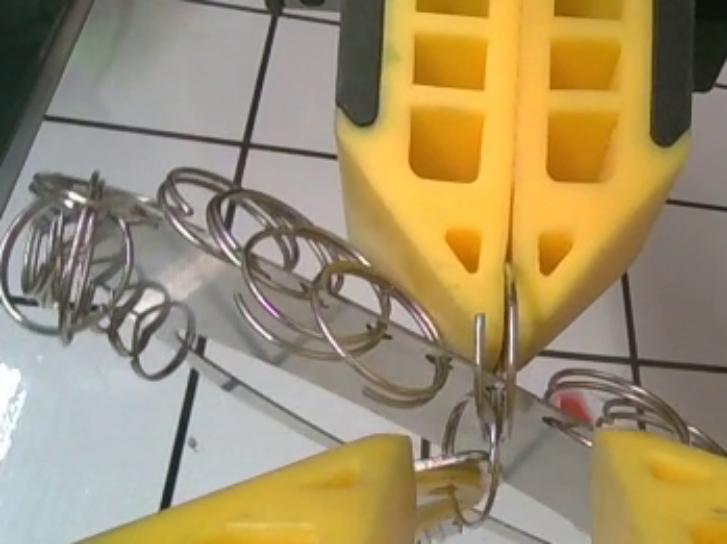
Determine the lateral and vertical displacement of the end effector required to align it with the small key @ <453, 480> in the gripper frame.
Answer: Left 0.007 m, down 0.019 m
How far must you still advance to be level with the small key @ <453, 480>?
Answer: 0.017 m
